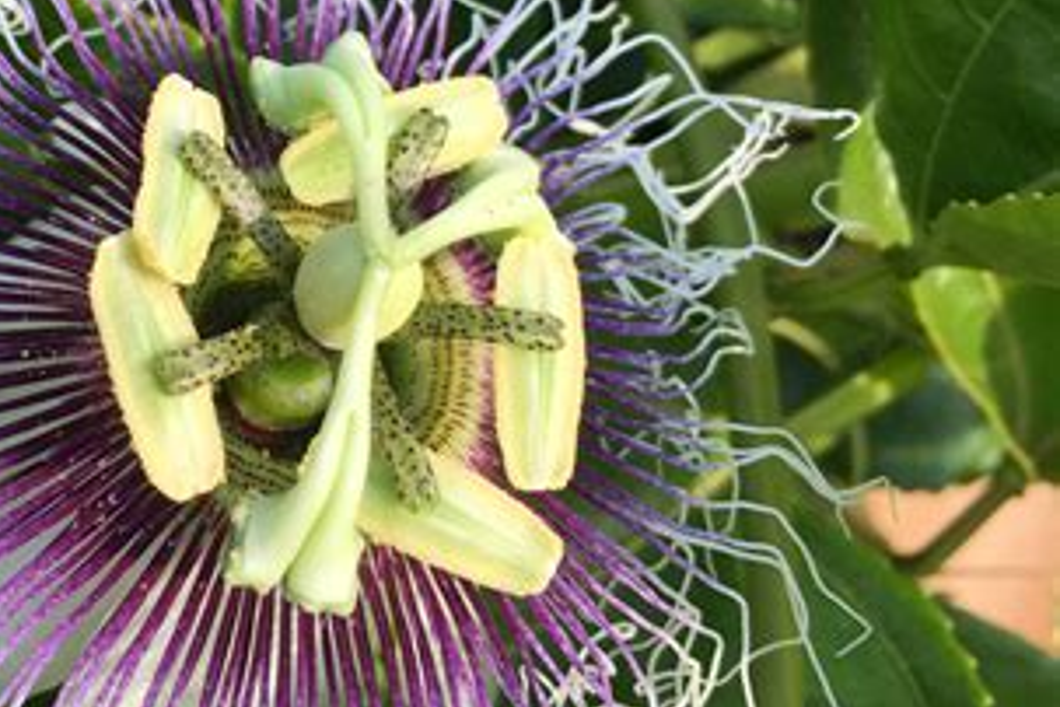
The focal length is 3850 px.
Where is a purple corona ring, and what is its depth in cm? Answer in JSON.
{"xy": [232, 421], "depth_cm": 21.7}
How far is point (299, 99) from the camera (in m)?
0.203
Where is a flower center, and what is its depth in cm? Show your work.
Pixel: (344, 330)
Opposite edges: (260, 64), (428, 561)
Span in the image = sqrt((428 - 260)^2 + (561 - 64)^2) = 525 px
Physical span ≈ 2.8 cm
Depth = focal length * physical span / span in the image = 3850 * 2.8 / 525 = 20.5 cm
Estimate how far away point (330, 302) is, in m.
0.206
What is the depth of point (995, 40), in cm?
22.1
